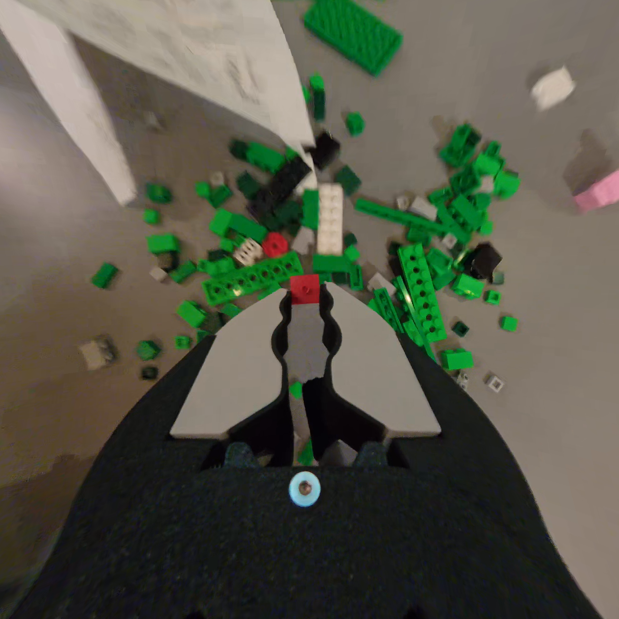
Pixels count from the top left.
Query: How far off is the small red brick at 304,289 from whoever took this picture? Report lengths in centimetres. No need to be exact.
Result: 14 centimetres.
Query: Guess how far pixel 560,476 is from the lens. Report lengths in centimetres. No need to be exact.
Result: About 17 centimetres.
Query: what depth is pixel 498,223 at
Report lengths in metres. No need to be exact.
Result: Maybe 0.18 metres.
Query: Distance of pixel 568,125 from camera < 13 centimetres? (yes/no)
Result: no
